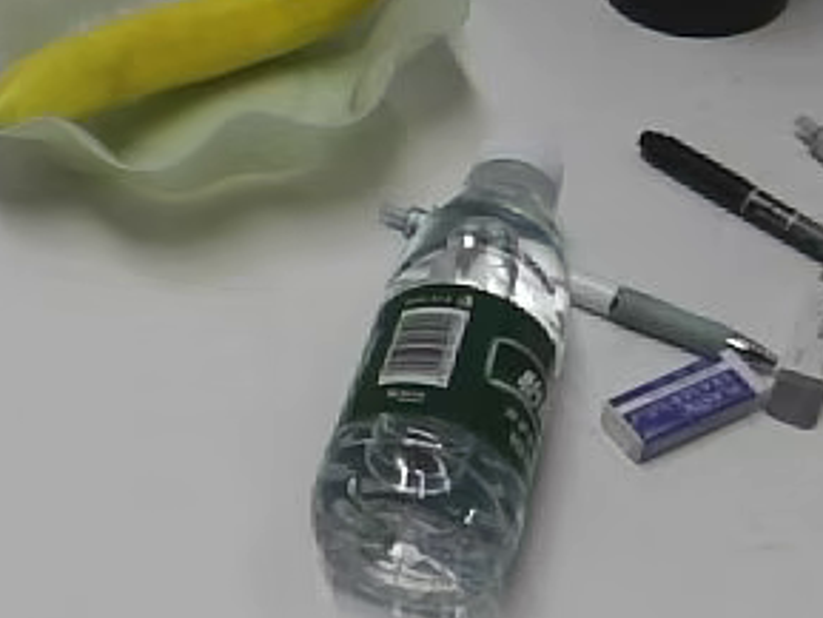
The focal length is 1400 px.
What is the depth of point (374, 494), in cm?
37.9
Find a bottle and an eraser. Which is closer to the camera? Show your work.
Bottle: at (425, 482), depth ≈ 37.5 cm
Eraser: at (716, 391), depth ≈ 44.4 cm
Compare the depths: 37.5 < 44.4
Closer to the camera: bottle
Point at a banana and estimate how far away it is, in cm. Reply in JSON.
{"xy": [220, 29], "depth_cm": 55.6}
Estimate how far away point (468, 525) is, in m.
0.375
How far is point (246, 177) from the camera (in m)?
0.543
